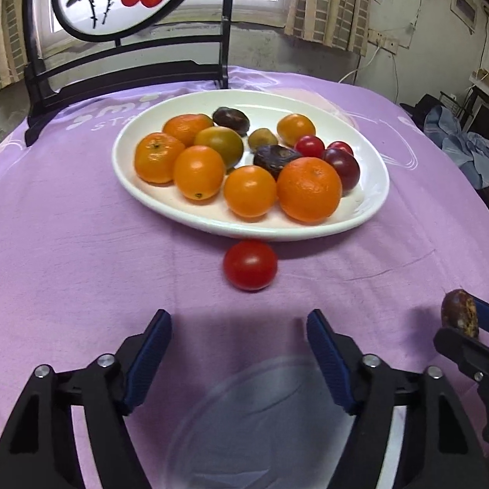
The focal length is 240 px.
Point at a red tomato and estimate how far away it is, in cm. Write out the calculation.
Position in the image: (249, 265)
Opposite edges: (223, 265), (277, 265)
Apparent span = 277 - 223 = 54 px
Actual span: about 2.9 cm
Depth = focal length * actual span / apparent span = 240 * 2.9 / 54 = 12.9 cm
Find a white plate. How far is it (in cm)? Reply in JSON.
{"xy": [264, 108], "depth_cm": 26.5}
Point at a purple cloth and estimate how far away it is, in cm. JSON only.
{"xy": [52, 265], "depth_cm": 13.7}
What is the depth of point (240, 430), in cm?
9.7
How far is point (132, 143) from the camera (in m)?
0.187
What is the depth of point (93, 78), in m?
0.262
